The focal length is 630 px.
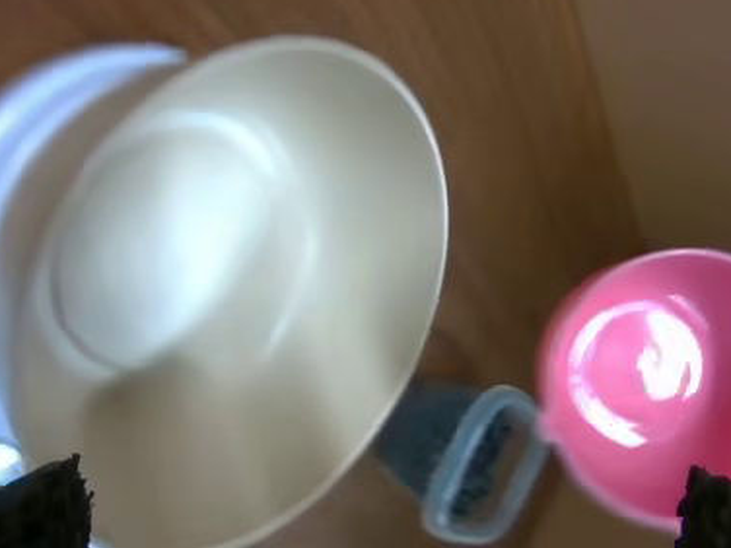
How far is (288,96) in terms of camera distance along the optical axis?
0.705 ft

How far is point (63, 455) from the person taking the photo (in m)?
0.190

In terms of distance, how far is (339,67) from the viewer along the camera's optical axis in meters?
0.190

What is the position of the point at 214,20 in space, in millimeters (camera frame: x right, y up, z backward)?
(-63, 106, -267)

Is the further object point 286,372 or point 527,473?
point 527,473

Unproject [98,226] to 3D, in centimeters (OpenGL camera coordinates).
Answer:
(-8.9, 1.6, -21.6)

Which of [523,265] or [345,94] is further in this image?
[523,265]

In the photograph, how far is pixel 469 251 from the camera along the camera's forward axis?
48.0cm

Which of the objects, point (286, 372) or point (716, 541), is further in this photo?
point (286, 372)

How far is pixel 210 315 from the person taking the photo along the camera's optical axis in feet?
0.858

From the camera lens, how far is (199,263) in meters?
0.251

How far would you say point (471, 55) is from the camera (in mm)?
407

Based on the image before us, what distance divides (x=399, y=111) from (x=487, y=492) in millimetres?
388

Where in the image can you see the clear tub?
(457, 471)

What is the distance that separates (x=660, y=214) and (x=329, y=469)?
591mm

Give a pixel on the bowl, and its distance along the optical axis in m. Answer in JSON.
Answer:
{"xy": [222, 296], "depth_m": 0.263}

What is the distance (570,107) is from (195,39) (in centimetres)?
36.8

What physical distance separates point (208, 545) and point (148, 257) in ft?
0.335

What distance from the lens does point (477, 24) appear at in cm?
40.0
